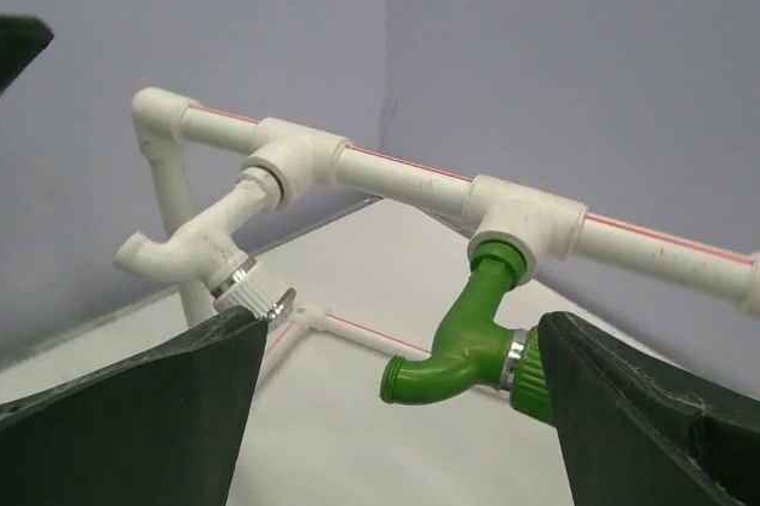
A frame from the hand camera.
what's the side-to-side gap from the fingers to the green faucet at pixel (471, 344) 2.9 centimeters right.
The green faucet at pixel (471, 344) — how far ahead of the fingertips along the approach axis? Roughly 2.9 centimeters ahead of the tips.
